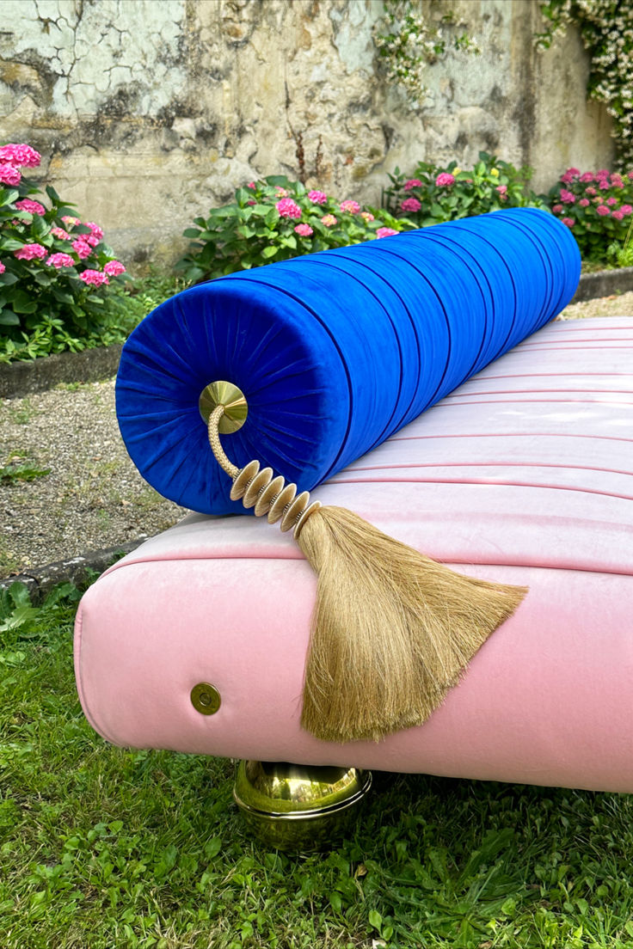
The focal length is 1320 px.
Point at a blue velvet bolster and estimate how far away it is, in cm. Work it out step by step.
Pixel: (333, 348)
Endpoints: (125, 436), (576, 246)
Apparent size = √((576 − 125)² + (436 − 246)²) = 489 px
Physical size ≈ 56.9 cm
Depth = focal length × physical size / apparent size = 1320 × 56.9 / 489 = 153.6 cm
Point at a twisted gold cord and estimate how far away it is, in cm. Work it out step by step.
Pixel: (262, 486)
Endpoints: (208, 430), (303, 525)
Apparent size = √((303 − 208)² + (525 − 430)²) = 134 px
Physical size ≈ 14.4 cm
Depth = focal length × physical size / apparent size = 1320 × 14.4 / 134 = 141.9 cm
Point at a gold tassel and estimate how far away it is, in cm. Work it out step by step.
Pixel: (374, 613)
Endpoints: (218, 408), (439, 704)
Apparent size = √((439 − 218)² + (704 − 408)²) = 369 px
Physical size ≈ 37.4 cm
Depth = focal length × physical size / apparent size = 1320 × 37.4 / 369 = 133.8 cm
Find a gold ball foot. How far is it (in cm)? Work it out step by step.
Pixel: (297, 802)
Endpoints: (236, 802), (359, 802)
Apparent size = 359 − 236 = 123 px
Physical size ≈ 14.0 cm
Depth = focal length × physical size / apparent size = 1320 × 14.0 / 123 = 150.2 cm
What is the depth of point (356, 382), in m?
1.50
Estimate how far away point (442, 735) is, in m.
1.33
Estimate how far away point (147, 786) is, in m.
1.66
